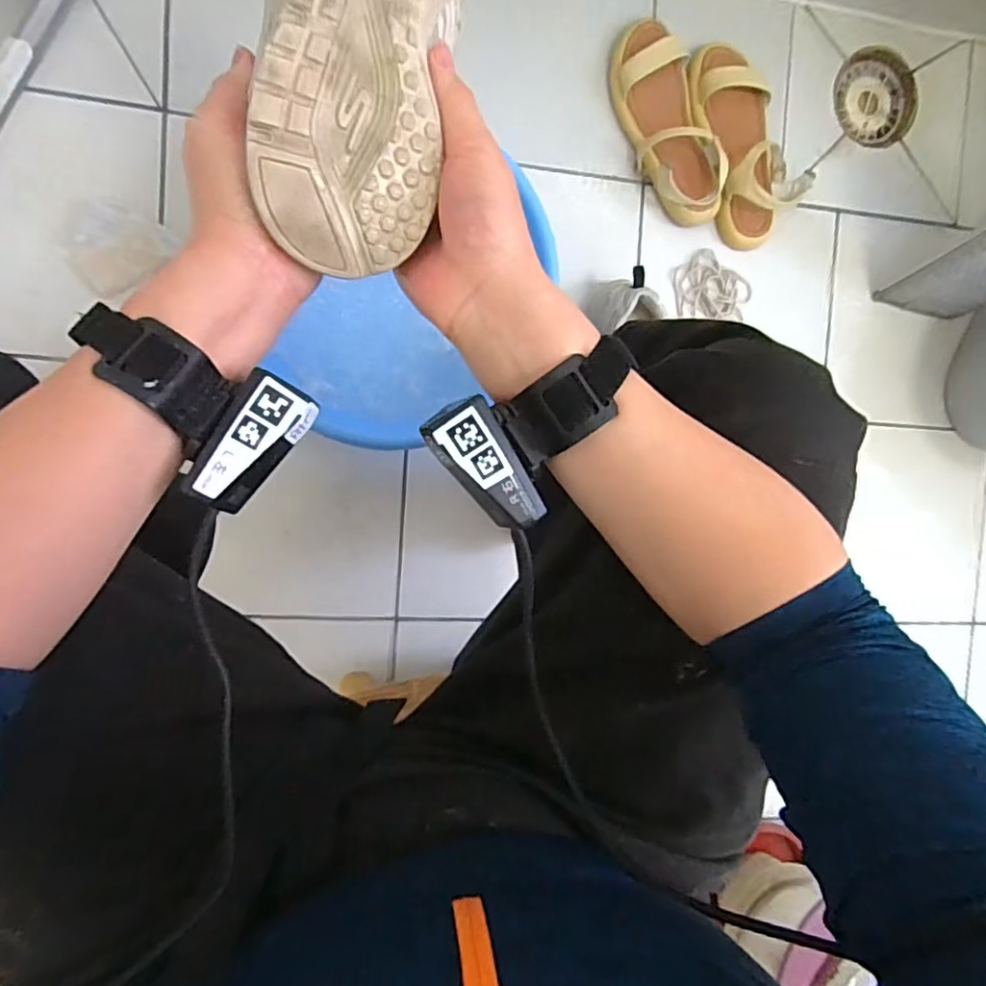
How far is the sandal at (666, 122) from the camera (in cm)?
79.2
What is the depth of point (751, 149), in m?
0.78
